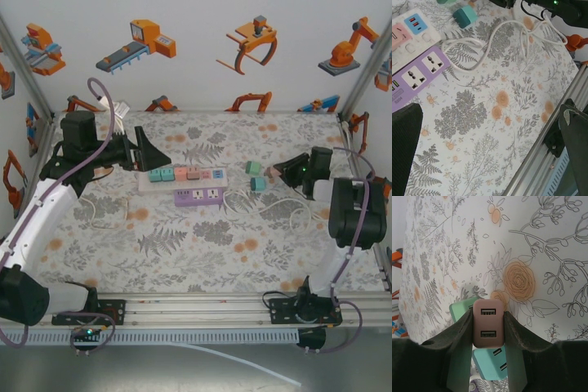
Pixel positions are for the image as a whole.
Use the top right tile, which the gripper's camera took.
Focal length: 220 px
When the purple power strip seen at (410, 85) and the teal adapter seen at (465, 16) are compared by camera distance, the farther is the teal adapter.
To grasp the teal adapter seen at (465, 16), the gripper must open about 0.05 m.
